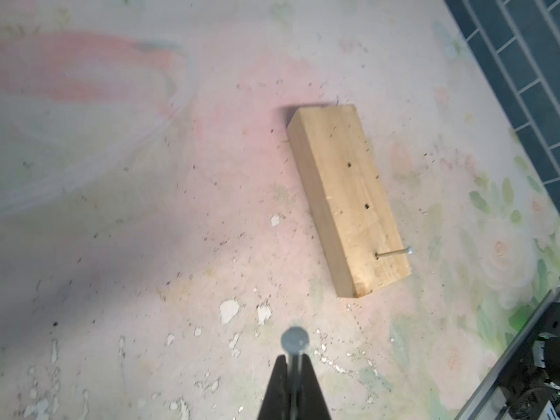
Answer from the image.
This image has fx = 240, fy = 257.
1. Where along the depth axis is point [84, 298], counting from the camera?
19.8 cm.
2. I need to know which is nearer the camera, point [426, 280] or the wooden block at [349, 196].
The wooden block at [349, 196].
3. Determine whether point [424, 114] is positioned at a distance of less than 20 cm from the camera. True or false?
False.
4. Straight-line distance, point [424, 114] to the wooden block at [349, 196]?
25.1 cm.
5. Distance of point [103, 403] from the lens?
18.3 cm.
6. Distance from camera: which is greater, point [200, 192] or point [253, 89]?
Point [253, 89].
7. What depth does the camera see point [375, 177] at?
27.0 cm.
